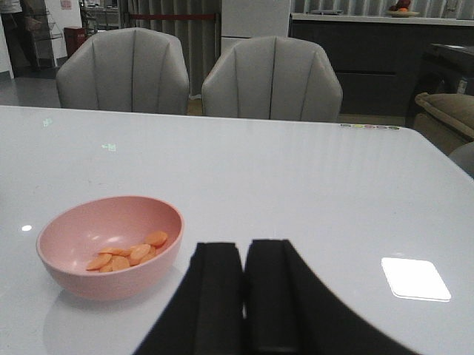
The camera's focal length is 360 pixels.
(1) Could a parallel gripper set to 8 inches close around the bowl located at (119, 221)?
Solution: yes
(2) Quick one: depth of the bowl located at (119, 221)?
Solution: 16.1 inches
